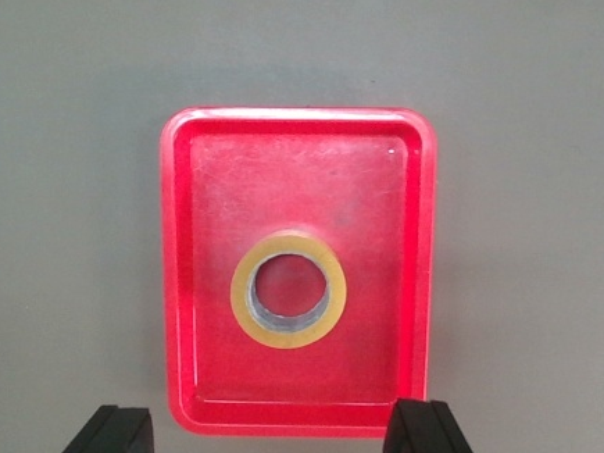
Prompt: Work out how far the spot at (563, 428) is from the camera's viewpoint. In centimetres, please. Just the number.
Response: 56.9

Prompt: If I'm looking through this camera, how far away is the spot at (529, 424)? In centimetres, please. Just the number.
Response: 56.9

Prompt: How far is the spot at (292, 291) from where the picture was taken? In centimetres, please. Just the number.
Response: 56.3

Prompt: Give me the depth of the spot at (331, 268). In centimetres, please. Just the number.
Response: 51.3

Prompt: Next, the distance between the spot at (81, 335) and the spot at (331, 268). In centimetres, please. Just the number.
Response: 28.5

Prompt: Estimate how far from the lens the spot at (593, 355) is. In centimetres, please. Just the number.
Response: 55.9

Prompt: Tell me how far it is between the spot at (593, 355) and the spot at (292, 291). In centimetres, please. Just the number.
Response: 32.7

